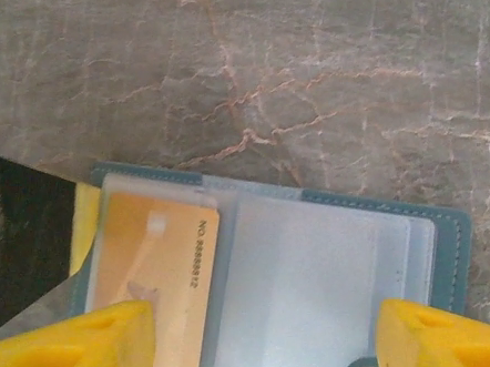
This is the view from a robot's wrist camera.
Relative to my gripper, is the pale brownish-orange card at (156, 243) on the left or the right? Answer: left
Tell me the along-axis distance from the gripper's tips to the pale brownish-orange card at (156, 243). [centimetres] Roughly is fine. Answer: 7
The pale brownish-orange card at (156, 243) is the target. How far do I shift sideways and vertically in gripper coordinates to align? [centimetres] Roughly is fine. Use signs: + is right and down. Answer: (-4, 3)
